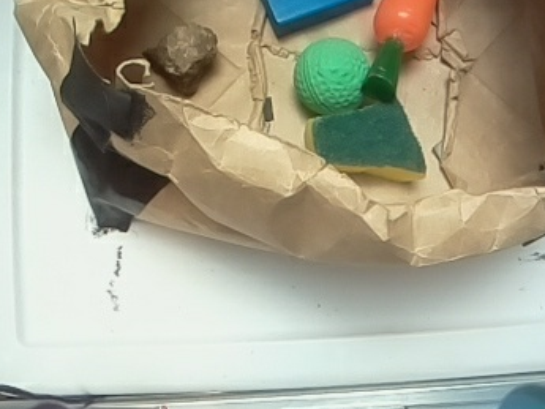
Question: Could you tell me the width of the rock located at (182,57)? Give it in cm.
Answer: Around 4cm, I'd say.

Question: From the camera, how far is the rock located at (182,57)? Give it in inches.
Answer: Roughly 11in.

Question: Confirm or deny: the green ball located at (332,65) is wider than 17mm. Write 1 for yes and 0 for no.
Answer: 1

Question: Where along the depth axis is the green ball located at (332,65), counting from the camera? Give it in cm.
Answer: It's about 27cm away.

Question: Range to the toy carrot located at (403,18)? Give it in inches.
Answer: Depth: 11in.

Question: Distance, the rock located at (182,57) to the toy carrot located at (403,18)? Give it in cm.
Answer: It comes to 12cm.

